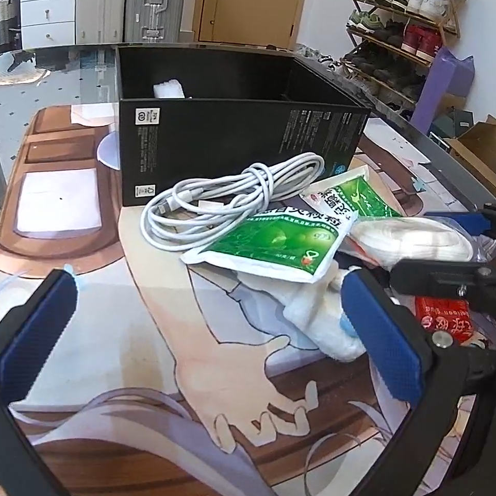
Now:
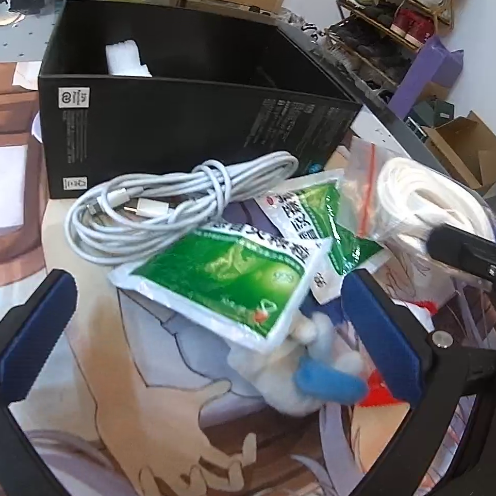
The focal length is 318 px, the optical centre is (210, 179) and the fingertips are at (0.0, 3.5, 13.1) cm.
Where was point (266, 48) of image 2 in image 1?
[289, 76]
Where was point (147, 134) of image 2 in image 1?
[203, 145]
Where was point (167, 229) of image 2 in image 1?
[227, 215]
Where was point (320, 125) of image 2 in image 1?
[339, 129]
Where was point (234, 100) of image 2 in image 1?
[269, 114]
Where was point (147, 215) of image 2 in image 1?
[207, 211]
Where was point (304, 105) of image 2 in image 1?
[323, 113]
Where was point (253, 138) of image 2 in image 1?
[286, 145]
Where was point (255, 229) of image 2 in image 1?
[296, 209]
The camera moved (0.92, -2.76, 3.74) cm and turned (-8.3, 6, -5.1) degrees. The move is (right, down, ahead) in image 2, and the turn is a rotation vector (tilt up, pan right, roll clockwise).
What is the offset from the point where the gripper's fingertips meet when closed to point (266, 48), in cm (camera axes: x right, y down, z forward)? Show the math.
Match in image 1: (289, 76)
Lens distortion: too large to triangulate
Depth by eye ≈ 25.6 cm
Right of the camera ≈ 4.9 cm
Down from the camera ≈ -11.4 cm
From the fingertips = (right, down, depth) - fingertips = (4.9, -11.4, 25.6) - (0.0, 3.5, 13.1) = (4.9, -14.9, 12.5) cm
Between the fingers? no
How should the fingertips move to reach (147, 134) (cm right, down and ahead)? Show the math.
Match in image 1: (203, 145)
Lens distortion: small
Without the rotation = (203, 145) rotated by (8.3, -6, 5.1) degrees = (174, 95)
Shift in y = 95 - 134 = -39 px
Pixels from centre = 95 - 179 = -84 px
Depth = (focal length × move down - pixels from centre × move ahead) / shift = (318 × (-2.76) - (-84) × 3.74) / (-39) = (-877.68 - (-314.16)) / (-39) = -563.52 / (-39) = 14.4 cm
Right of the camera = (x - centre x) × depth / focal length = (147 - 210) × 14.4 / 318 = -2.9 cm
Down from the camera = (y - centre y) × depth / focal length = (134 - 179) × 14.4 / 318 = -2.0 cm
From the fingertips = (right, down, depth) - fingertips = (-2.9, -2.0, 14.4) - (0.0, 3.5, 13.1) = (-2.9, -5.5, 1.3) cm
Between the fingers? no
